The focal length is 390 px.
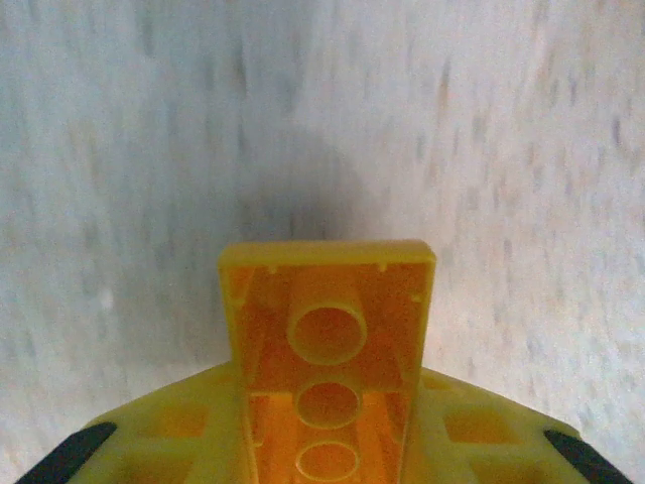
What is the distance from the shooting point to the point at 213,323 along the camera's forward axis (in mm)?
92

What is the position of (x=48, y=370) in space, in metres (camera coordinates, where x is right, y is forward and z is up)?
(-0.063, 0.089, -0.030)

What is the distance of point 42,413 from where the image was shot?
94mm

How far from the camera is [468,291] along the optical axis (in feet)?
0.344

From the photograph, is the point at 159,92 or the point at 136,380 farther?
the point at 136,380

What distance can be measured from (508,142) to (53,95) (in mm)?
89

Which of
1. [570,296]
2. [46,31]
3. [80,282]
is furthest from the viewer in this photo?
[570,296]

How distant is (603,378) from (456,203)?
10.2 centimetres

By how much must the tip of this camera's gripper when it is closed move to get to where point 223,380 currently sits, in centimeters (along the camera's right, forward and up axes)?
(-2.1, -1.6, 0.7)

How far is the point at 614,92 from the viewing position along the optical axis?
8.6 centimetres

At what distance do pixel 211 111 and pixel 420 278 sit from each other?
0.154 feet

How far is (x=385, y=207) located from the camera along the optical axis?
0.287 feet

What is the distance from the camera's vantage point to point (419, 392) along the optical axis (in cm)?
7.5

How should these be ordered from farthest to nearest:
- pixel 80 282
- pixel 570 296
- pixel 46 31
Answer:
1. pixel 570 296
2. pixel 80 282
3. pixel 46 31

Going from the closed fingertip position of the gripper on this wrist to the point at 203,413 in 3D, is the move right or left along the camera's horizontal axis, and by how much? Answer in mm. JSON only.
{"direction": "left", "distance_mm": 22}

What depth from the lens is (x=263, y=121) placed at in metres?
0.074

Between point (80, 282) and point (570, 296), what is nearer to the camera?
point (80, 282)

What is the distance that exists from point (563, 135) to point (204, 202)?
0.266 feet

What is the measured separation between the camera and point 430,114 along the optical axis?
0.080 metres

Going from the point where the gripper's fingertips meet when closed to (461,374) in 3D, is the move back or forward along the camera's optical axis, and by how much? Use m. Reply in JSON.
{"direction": "forward", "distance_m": 0.027}

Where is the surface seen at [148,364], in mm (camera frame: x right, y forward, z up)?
(-42, 94, -30)

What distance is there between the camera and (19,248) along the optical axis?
0.075 metres

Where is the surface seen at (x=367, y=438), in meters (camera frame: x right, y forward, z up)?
(0.009, 0.078, -0.039)

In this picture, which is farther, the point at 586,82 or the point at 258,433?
the point at 586,82

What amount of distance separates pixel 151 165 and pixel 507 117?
0.241 ft

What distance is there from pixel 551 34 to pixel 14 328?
0.126 meters

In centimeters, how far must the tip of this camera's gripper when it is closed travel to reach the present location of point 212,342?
3.0
